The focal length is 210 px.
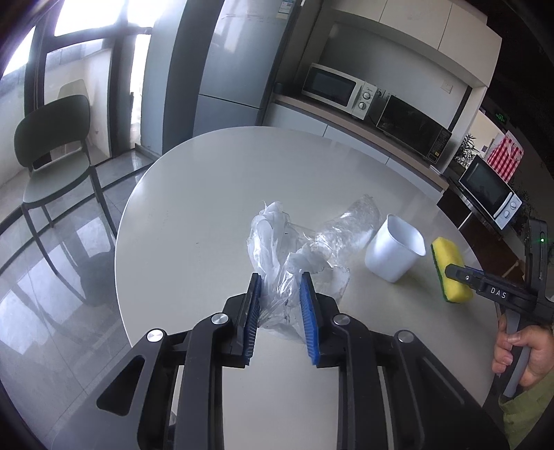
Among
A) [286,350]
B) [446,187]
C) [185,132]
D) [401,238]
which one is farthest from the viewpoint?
[185,132]

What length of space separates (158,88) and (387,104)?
5.077 ft

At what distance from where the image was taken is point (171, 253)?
7.16 inches

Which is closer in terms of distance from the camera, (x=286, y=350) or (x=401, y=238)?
(x=286, y=350)

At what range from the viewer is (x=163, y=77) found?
104.7 centimetres

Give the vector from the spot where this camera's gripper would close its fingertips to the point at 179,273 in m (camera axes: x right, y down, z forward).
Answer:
(-0.088, 0.004, 0.040)

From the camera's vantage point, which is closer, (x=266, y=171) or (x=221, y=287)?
(x=221, y=287)

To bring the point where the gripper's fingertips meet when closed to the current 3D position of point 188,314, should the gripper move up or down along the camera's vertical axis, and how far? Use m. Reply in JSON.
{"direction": "down", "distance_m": 0.032}

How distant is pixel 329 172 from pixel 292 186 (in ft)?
0.420

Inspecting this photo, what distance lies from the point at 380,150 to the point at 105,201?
1.405m

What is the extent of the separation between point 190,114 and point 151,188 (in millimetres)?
1482

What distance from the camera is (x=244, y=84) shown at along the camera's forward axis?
1044 mm

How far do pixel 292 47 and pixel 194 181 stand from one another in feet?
3.927

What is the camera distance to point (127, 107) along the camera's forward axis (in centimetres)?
125.3

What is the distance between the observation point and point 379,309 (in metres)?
0.202

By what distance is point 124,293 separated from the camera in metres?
0.137

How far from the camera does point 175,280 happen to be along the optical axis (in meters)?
0.165

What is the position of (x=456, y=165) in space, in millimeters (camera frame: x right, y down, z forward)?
(1294, -468, 1105)

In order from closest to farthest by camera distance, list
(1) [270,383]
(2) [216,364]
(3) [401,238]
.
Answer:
(2) [216,364], (1) [270,383], (3) [401,238]

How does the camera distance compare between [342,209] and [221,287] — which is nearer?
[221,287]

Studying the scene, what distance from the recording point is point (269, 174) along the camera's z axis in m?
0.339

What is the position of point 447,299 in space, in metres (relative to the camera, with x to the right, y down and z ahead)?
(0.259, 0.108, 0.239)

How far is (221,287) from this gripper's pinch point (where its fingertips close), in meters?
0.068

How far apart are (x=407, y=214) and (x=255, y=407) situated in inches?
17.29

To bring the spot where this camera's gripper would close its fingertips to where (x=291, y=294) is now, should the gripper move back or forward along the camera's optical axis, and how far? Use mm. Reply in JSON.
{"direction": "back", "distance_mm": 20}

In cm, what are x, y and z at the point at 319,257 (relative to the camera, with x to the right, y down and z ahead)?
(2.4, 1.7, 12.6)

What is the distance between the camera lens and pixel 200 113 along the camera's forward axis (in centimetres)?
125.7
